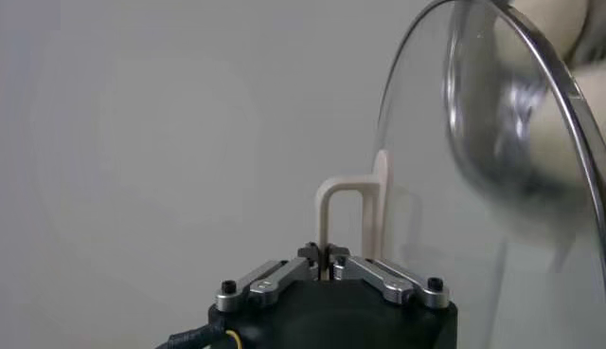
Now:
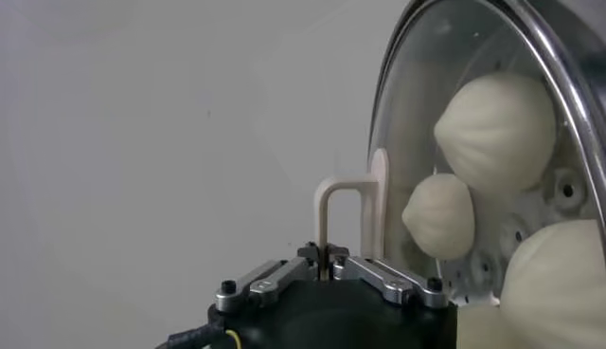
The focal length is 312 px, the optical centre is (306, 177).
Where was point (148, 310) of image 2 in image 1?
[196, 189]
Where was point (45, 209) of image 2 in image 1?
[109, 78]
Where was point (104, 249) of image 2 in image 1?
[160, 124]
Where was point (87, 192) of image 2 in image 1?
[149, 64]
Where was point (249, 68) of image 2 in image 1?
out of view
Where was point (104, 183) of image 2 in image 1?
[166, 56]
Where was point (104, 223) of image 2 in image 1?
[162, 97]
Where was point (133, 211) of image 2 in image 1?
[191, 88]
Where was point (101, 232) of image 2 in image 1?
[159, 106]
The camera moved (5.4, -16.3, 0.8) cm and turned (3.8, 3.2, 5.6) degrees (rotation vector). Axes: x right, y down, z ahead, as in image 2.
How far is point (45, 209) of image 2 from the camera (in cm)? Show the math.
Match in image 1: (109, 78)
Lens distortion: small
Corrected for the turn = (109, 78) rotated by (-3.8, -3.2, -5.6) degrees = (79, 118)
Shift in y = 118 - 209 = -91 px
Pixels from centre = 118 - 177 = -59 px
Depth = (focal length · move down - pixels from centre · move ahead) / shift = (312 · (-16.3) - (-59) · 0.8) / (-91) = (-5085.6 - (-47.2)) / (-91) = -5038.4 / (-91) = 55.4 cm
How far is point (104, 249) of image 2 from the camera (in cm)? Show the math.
Match in image 1: (160, 124)
Lens distortion: small
Corrected for the turn = (160, 124) rotated by (-3.8, -3.2, -5.6) degrees = (136, 159)
Shift in y = 159 - 249 = -90 px
Pixels from centre = 159 - 177 = -18 px
Depth = (focal length · move down - pixels from centre · move ahead) / shift = (312 · (-16.3) - (-18) · 0.8) / (-90) = (-5085.6 - (-14.4)) / (-90) = -5071.2 / (-90) = 56.3 cm
